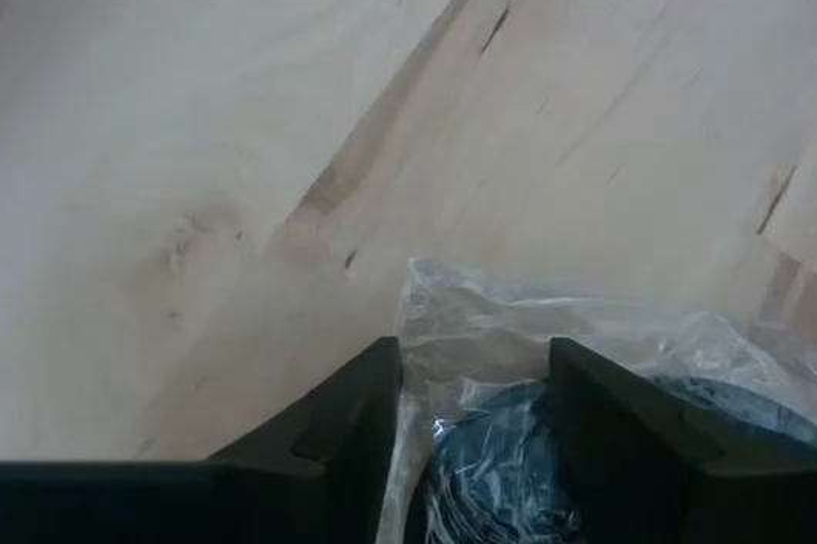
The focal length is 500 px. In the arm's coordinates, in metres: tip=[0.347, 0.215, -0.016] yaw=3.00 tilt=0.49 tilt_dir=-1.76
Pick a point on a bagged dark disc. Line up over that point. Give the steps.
Bagged dark disc: pixel (501, 470)
Going straight down, the gripper lands at: (480, 359)
Gap right in the picture ~ 0.003 m
Gap up in the picture ~ -0.022 m
Picture right, in the arm's axes = (cos(yaw), sin(yaw)) = (cos(3.00), sin(3.00)) = (-0.990, 0.141)
Picture up, in the arm's axes = (-sin(yaw), cos(yaw)) = (-0.141, -0.990)
Move = gap right * picture right + gap up * picture up = 0.003 * (-0.990, 0.141) + (-0.022) * (-0.141, -0.990) = (0.000, 0.022) m
New position = tip + move = (0.347, 0.215) + (0.000, 0.022) = (0.347, 0.237) m
Distance to move = sqrt(0.000**2 + 0.022**2) = 0.022 m
Lined up to begin with (within 0.02 m)? 0.022 >= 0.02, so no
